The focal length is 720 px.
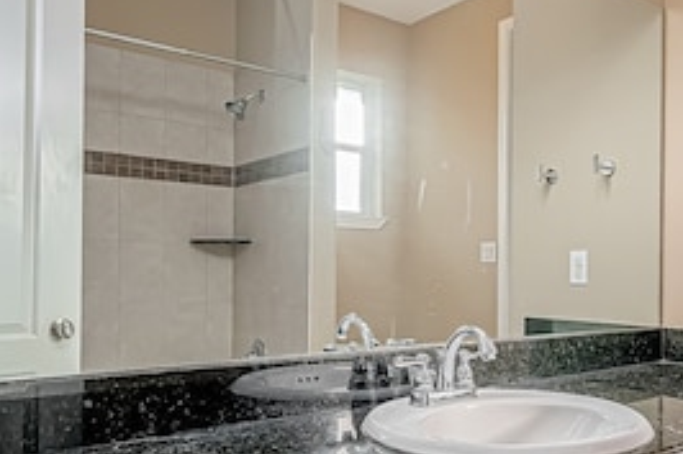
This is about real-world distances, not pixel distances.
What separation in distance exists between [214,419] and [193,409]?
43 millimetres

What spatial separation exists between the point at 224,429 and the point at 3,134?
58 cm

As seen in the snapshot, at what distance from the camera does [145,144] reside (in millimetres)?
1295

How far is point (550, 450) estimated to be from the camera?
0.99m

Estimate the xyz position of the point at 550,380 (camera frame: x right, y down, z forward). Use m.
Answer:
(0.53, 0.39, 1.72)

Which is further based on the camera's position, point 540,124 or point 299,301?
point 540,124

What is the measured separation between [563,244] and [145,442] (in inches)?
48.2

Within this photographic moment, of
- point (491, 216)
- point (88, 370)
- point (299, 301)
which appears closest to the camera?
point (88, 370)

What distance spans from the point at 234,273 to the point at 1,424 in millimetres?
428

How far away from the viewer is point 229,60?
4.52 ft

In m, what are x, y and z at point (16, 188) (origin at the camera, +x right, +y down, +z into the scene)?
(-0.47, -0.05, 1.19)

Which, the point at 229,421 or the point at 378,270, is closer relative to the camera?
the point at 229,421

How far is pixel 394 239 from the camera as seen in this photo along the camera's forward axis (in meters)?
1.63

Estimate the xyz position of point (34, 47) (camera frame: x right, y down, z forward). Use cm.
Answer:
(-45, -27, 121)

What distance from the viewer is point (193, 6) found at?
136 centimetres

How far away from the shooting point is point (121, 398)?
1.21 meters

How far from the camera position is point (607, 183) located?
201cm

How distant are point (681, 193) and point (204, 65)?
1367mm

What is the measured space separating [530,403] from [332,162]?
0.64 metres

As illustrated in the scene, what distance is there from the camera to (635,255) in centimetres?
200

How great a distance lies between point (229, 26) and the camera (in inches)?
54.5

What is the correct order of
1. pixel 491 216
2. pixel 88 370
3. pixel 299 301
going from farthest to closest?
pixel 491 216 > pixel 299 301 > pixel 88 370
